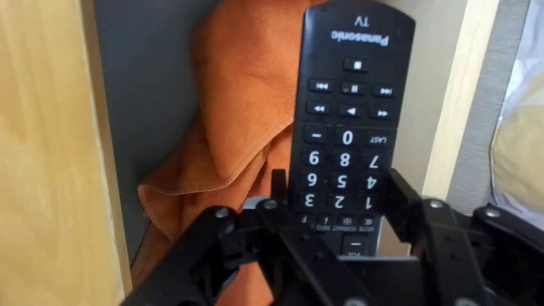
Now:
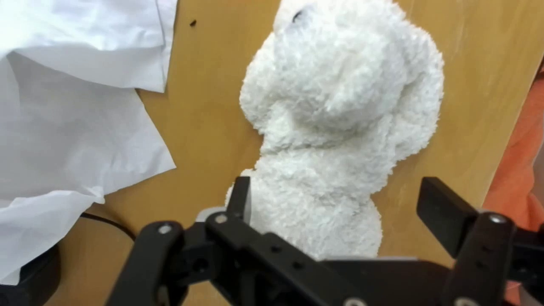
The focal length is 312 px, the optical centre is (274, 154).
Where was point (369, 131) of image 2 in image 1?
out of view
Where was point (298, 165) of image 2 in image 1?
out of view
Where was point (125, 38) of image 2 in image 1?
out of view
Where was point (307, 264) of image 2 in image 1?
on the gripper
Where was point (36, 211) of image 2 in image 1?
out of view
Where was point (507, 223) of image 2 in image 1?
on the gripper
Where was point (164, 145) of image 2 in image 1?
out of view
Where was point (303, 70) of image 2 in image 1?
out of view
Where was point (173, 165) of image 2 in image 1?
out of view
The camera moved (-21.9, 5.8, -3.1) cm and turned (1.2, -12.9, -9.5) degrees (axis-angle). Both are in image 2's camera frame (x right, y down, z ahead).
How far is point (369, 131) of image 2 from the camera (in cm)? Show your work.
Match in image 1: out of view, so can't triangulate
Depth ~ 15.5 cm
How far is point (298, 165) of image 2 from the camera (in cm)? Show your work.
Match in image 1: out of view, so can't triangulate
Depth ~ 16.3 cm
